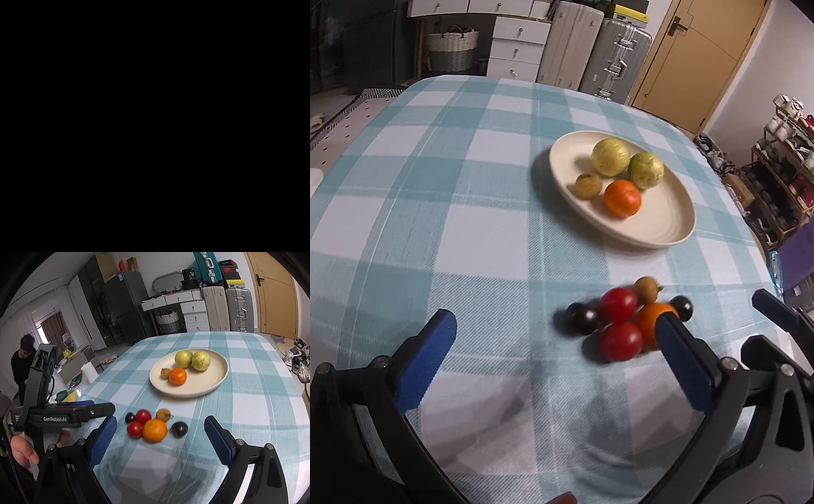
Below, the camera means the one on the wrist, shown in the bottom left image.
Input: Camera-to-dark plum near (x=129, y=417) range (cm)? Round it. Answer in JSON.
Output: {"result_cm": 22}
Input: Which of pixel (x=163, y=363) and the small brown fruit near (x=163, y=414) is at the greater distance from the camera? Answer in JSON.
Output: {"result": "pixel (x=163, y=363)"}
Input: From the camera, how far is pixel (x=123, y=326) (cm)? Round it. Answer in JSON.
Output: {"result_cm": 217}
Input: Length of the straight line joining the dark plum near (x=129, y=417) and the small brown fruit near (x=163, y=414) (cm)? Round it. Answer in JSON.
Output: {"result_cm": 7}
